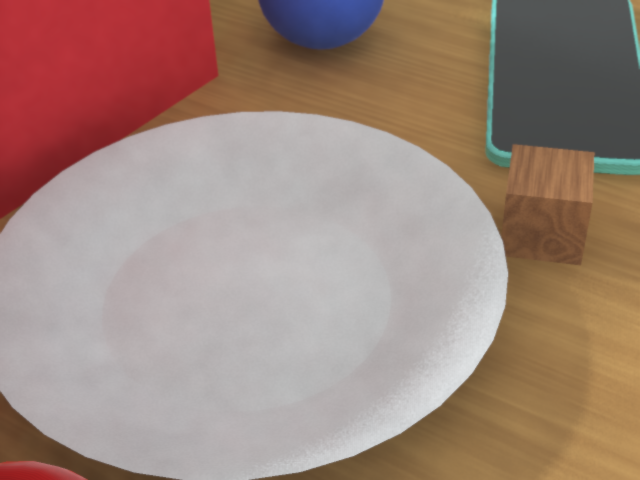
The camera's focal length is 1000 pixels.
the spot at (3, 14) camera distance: 389mm
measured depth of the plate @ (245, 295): 384mm
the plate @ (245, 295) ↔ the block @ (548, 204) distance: 120mm
